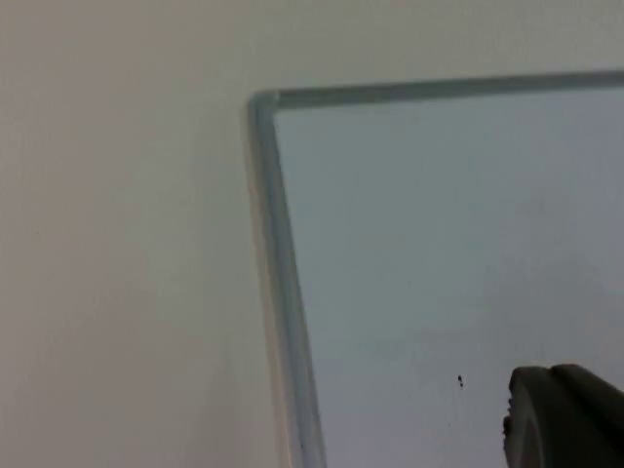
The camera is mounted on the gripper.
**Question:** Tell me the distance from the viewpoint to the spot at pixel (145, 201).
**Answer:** Roughly 36.7 cm.

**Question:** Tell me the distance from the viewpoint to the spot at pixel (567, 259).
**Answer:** Roughly 37.0 cm.

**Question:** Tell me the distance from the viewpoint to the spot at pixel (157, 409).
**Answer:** Roughly 29.8 cm.

